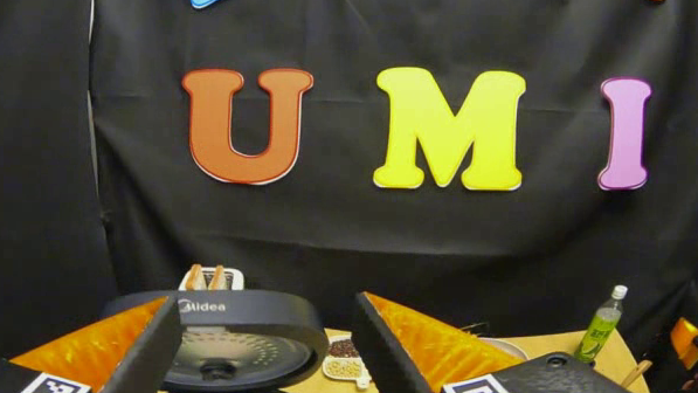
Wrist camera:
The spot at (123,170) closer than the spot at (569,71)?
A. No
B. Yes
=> A.
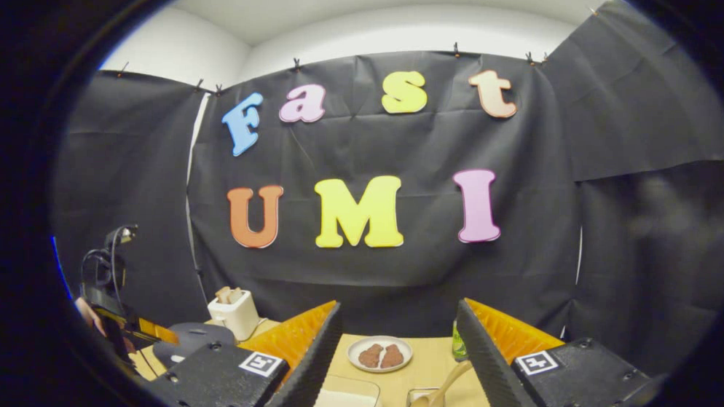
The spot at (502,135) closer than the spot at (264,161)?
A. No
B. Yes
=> B.
